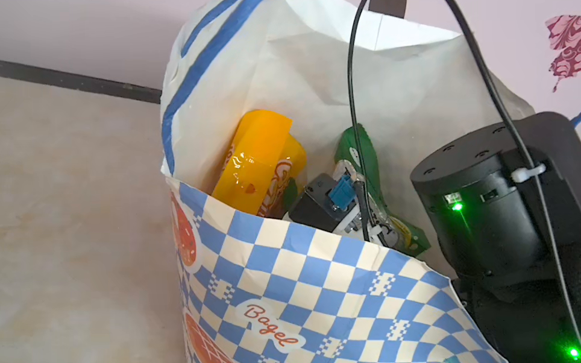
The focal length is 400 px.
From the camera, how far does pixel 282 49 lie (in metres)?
0.32

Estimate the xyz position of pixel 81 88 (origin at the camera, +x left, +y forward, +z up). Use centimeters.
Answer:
(28.0, 53.5, 11.4)

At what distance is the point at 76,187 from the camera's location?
432 mm

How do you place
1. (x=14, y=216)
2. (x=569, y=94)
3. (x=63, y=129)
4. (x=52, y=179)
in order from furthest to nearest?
(x=569, y=94), (x=63, y=129), (x=52, y=179), (x=14, y=216)

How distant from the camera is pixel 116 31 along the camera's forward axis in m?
0.52

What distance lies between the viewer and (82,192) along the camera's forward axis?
0.43 m

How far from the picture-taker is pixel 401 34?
305 millimetres

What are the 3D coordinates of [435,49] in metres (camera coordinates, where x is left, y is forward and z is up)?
(-0.110, 0.322, 0.093)

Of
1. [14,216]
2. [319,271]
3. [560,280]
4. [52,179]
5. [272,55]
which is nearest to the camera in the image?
[319,271]

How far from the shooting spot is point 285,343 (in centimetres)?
15.4

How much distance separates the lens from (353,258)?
0.14m

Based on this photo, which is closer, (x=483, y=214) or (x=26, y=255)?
(x=483, y=214)

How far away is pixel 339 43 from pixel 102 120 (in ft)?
1.09

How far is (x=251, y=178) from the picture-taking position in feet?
1.08

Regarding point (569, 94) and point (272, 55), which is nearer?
point (272, 55)

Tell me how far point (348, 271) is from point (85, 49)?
52.5cm

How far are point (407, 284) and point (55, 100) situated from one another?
50.0cm

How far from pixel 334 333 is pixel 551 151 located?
11.4cm

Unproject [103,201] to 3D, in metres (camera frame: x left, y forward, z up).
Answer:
(0.205, 0.432, -0.021)

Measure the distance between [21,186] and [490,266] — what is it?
0.44 m

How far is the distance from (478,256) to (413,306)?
69 mm

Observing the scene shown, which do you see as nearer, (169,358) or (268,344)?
(268,344)

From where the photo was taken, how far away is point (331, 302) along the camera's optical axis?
142mm
